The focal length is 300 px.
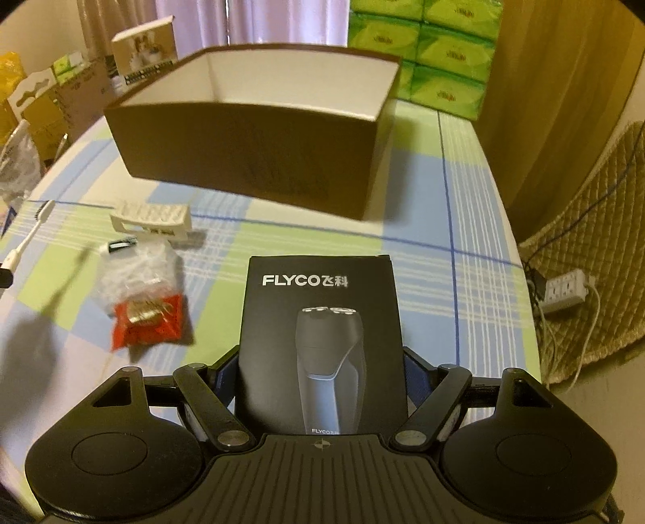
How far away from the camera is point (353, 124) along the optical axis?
216 mm

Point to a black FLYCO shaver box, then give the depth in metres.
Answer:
(321, 331), 0.122 metres

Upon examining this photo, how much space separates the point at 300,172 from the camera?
275mm

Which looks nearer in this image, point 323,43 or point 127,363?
point 127,363

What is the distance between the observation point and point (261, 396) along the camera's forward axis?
11.0 centimetres

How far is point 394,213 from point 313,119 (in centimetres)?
14.0

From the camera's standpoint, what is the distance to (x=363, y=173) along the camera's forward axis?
0.25m

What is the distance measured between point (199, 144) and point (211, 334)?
196mm

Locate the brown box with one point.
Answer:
(258, 149)

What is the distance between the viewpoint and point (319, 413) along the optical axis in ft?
0.35

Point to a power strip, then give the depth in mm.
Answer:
(564,290), 506 mm

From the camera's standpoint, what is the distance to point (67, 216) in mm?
321

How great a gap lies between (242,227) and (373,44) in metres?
0.42

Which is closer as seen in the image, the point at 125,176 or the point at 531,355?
the point at 531,355

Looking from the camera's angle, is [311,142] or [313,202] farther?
[313,202]

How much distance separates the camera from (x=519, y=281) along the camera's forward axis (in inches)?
10.66

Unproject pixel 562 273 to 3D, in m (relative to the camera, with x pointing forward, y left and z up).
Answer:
(0.600, -0.624, 0.015)

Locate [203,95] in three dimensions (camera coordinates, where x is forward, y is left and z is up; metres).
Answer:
(0.438, 0.211, 0.330)

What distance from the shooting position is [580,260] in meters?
0.53

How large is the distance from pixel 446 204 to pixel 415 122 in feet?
0.67
